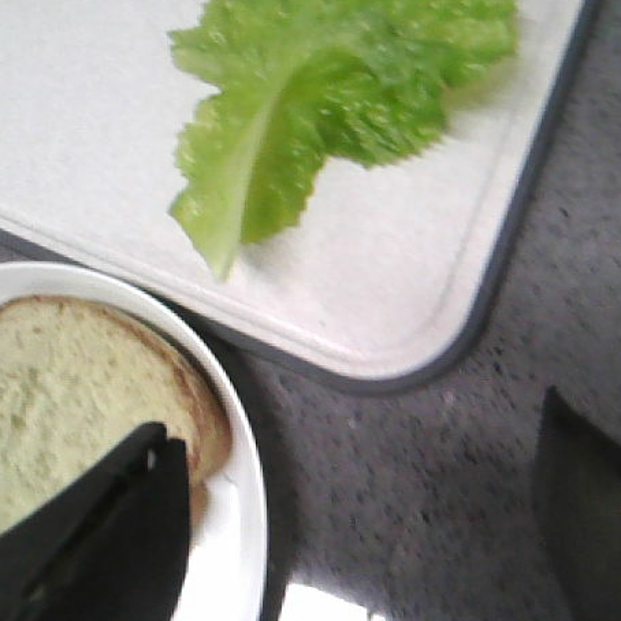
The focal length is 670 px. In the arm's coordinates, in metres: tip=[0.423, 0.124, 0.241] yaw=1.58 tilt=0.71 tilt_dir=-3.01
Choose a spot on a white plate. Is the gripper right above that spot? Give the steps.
White plate: at (222, 591)
Spot straight below the gripper: (398, 495)
Error right in the image ≈ -0.057 m
Error up in the image ≈ -0.027 m
Image right, in the arm's axes = (cos(yaw), sin(yaw)) = (cos(1.58), sin(1.58)) = (-0.009, 1.000)
Image up, in the arm's axes = (-sin(yaw), cos(yaw)) = (-1.000, -0.009)
Move = error right · image right + error up · image up = -0.057 · (-0.009, 1.000) + (-0.027) · (-1.000, -0.009) = (0.028, -0.057) m
New position = tip + move = (0.423, 0.124) + (0.028, -0.057) = (0.451, 0.067) m
Length of the move = √(0.028² + (-0.057)²) = 0.064 m
Lined up (within 0.02 m)? 0.064 ≥ 0.02, so no
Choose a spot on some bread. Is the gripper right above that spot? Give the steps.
Bread: at (52, 378)
Spot straight below the gripper: (398, 495)
Error right in the image ≈ -0.115 m
Error up in the image ≈ 0.040 m
Image right, in the arm's axes = (cos(yaw), sin(yaw)) = (cos(1.58), sin(1.58)) = (-0.009, 1.000)
Image up, in the arm's axes = (-sin(yaw), cos(yaw)) = (-1.000, -0.009)
Move = error right · image right + error up · image up = -0.115 · (-0.009, 1.000) + 0.040 · (-1.000, -0.009) = (-0.039, -0.115) m
New position = tip + move = (0.423, 0.124) + (-0.039, -0.115) = (0.384, 0.009) m
Length of the move = √((-0.039)² + (-0.115)²) = 0.121 m
Lined up (within 0.02 m)? 0.121 ≥ 0.02, so no
